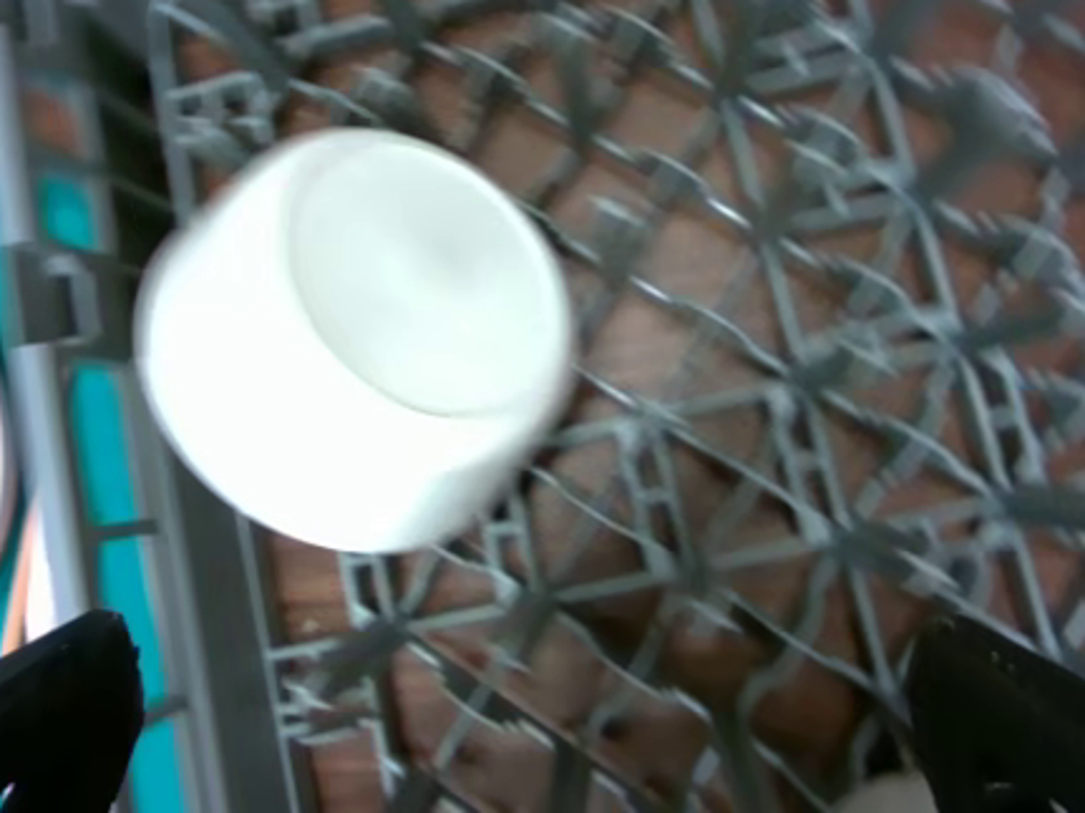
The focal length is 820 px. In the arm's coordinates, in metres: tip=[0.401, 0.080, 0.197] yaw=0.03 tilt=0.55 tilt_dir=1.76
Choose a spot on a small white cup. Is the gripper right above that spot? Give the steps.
Small white cup: pixel (356, 338)
Where the gripper would land: (579, 519)
Gap right in the image ≈ -0.048 m
Gap up in the image ≈ 0.048 m
Image right, in the arm's axes = (cos(yaw), sin(yaw)) = (cos(0.03), sin(0.03)) = (1.000, 0.030)
Image up, in the arm's axes = (-sin(yaw), cos(yaw)) = (-0.030, 1.000)
Move = gap right × image right + gap up × image up = -0.048 × (1.000, 0.030) + 0.048 × (-0.030, 1.000) = (-0.049, 0.047) m
Goal = tip + move = (0.401, 0.080) + (-0.049, 0.047) = (0.352, 0.127) m
Distance to move = √((-0.049)² + 0.047²) = 0.068 m
Lined up (within 0.02 m)? 0.068 ≥ 0.02, so no
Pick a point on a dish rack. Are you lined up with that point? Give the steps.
Dish rack: pixel (910, 149)
Where the gripper would land: (579, 519)
Gap right in the image ≈ 0.115 m
Gap up in the image ≈ 0.128 m
Image right, in the arm's axes = (cos(yaw), sin(yaw)) = (cos(0.03), sin(0.03)) = (1.000, 0.030)
Image up, in the arm's axes = (-sin(yaw), cos(yaw)) = (-0.030, 1.000)
Move = gap right × image right + gap up × image up = 0.115 × (1.000, 0.030) + 0.128 × (-0.030, 1.000) = (0.111, 0.131) m
Goal = tip + move = (0.401, 0.080) + (0.111, 0.131) = (0.512, 0.211) m
Distance to move = √(0.111² + 0.131²) = 0.172 m
Lined up (within 0.02 m)? 0.172 ≥ 0.02, so no
